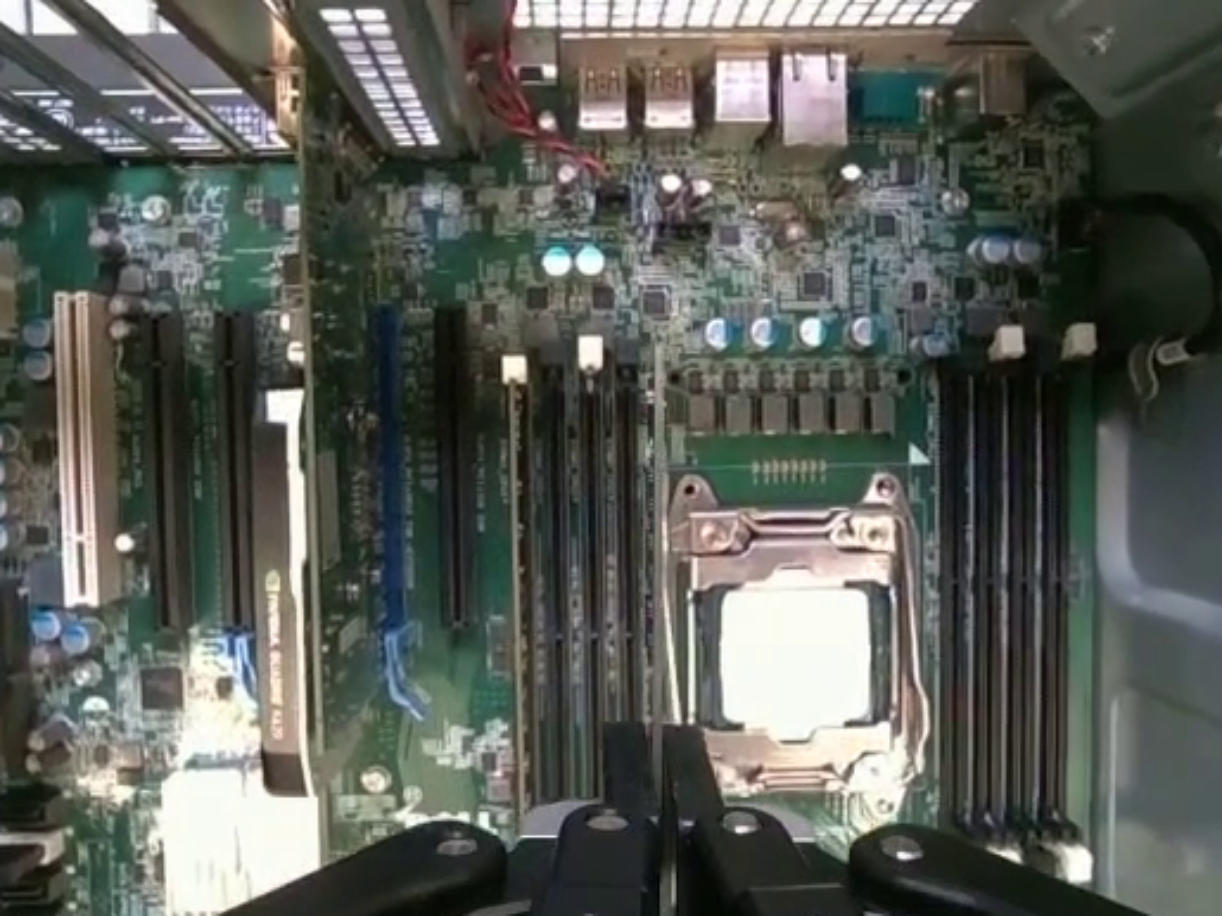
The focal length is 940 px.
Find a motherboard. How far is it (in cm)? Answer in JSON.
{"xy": [397, 478], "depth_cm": 26.6}
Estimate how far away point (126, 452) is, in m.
0.263
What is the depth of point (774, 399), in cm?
26.3
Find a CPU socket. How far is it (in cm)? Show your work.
Location: (798, 611)
Edges: (794, 512), (804, 789)
Apparent size = sqrt((804 - 794)^2 + (789 - 512)^2) = 277 px
Physical size ≈ 8.1 cm
Distance = focal length * physical size / apparent size = 940 * 8.1 / 277 = 27.5 cm
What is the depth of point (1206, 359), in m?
0.231
